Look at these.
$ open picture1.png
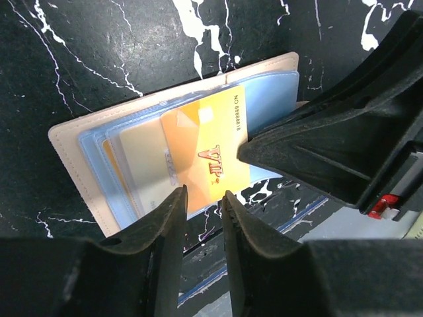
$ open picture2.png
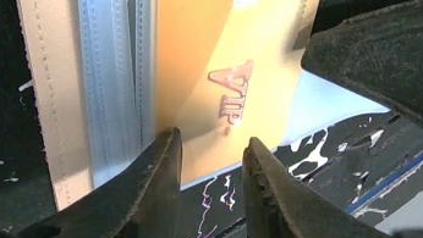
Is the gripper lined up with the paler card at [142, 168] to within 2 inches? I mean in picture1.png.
Yep.
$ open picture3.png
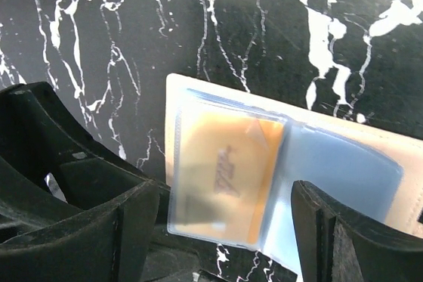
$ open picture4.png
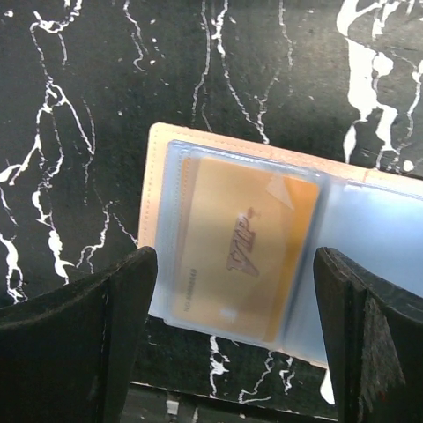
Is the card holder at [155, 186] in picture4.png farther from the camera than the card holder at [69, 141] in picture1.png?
Yep.
